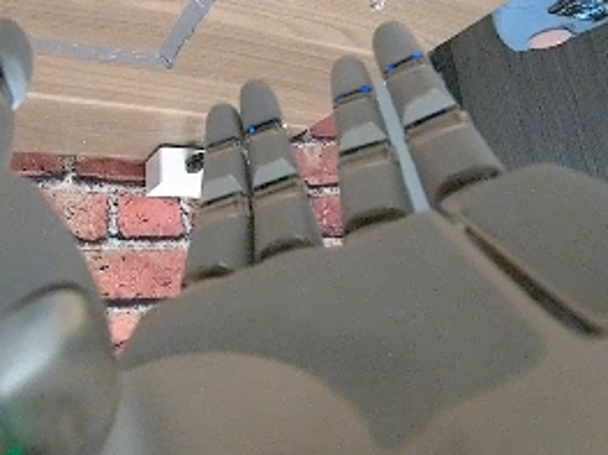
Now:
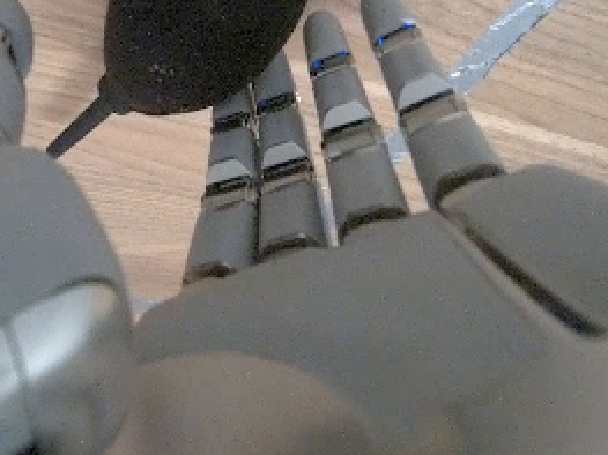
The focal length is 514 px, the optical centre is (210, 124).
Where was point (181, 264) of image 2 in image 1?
[95, 4]
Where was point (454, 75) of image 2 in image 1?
out of view
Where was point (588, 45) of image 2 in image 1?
out of view
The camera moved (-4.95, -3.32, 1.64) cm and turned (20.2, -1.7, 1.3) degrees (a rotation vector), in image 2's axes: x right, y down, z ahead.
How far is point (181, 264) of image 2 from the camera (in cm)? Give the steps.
Same point in image 1: (95, 4)
Lens distortion: small, but non-square pixels can throw off triangulation
Depth ≈ 34.5 cm
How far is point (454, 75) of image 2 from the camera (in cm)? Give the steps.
Same point in image 1: out of view, so can't triangulate
Depth ≈ 23.0 cm
